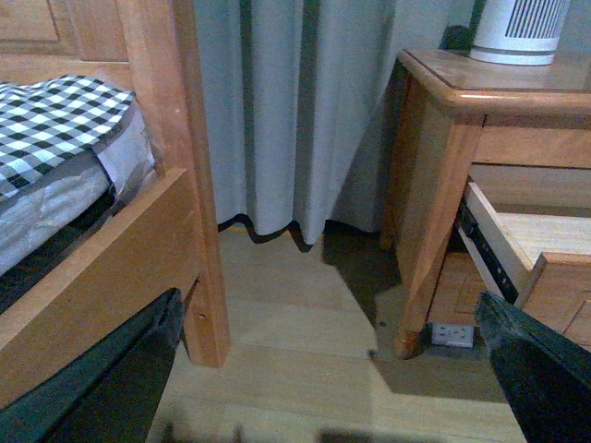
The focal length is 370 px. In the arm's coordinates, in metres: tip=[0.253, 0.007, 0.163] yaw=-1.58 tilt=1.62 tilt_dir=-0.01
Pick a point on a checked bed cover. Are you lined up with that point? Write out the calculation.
Checked bed cover: pixel (55, 116)
Spot straight below the gripper: below the image
Gap right in the image ≈ -0.222 m
Gap up in the image ≈ 0.254 m
Image right, in the arm's axes = (cos(yaw), sin(yaw)) = (cos(-1.58), sin(-1.58)) = (-0.009, -1.000)
Image up, in the arm's axes = (-sin(yaw), cos(yaw)) = (1.000, -0.009)
Move = gap right × image right + gap up × image up = -0.222 × (-0.009, -1.000) + 0.254 × (1.000, -0.009) = (0.256, 0.220) m
New position = tip + move = (0.253, 0.007) + (0.256, 0.220) = (0.509, 0.227) m
Length of the move = √(0.256² + 0.220²) = 0.338 m
Lined up (within 0.02 m)? 0.338 ≥ 0.02, so no
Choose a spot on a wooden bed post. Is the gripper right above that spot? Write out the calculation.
Wooden bed post: pixel (181, 139)
Spot straight below the gripper: below the image
Gap right in the image ≈ -0.140 m
Gap up in the image ≈ 0.346 m
Image right, in the arm's axes = (cos(yaw), sin(yaw)) = (cos(-1.58), sin(-1.58)) = (-0.009, -1.000)
Image up, in the arm's axes = (-sin(yaw), cos(yaw)) = (1.000, -0.009)
Move = gap right × image right + gap up × image up = -0.140 × (-0.009, -1.000) + 0.346 × (1.000, -0.009) = (0.347, 0.137) m
New position = tip + move = (0.253, 0.007) + (0.347, 0.137) = (0.600, 0.144) m
Length of the move = √(0.347² + 0.137²) = 0.373 m
Lined up (within 0.02 m)? 0.373 ≥ 0.02, so no
